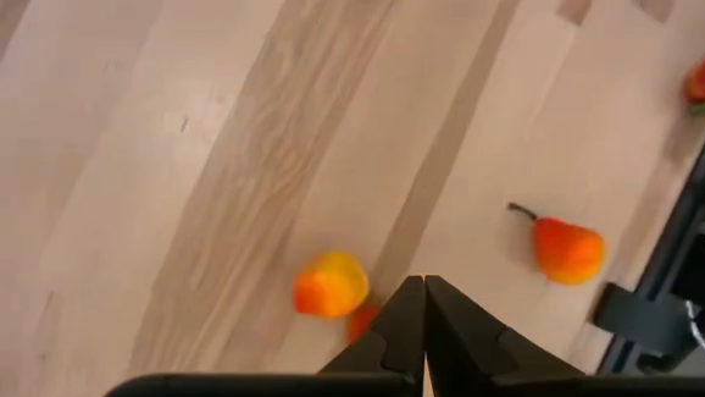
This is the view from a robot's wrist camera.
Set the gripper width for the small orange-yellow toy fruit at pixel column 332, row 282: how wide is it (mm)? Digits only.

31

Give the depth of the small orange-yellow toy fruit at pixel column 332, row 282 relative to the camera. I need it in mm. Digits only.

164

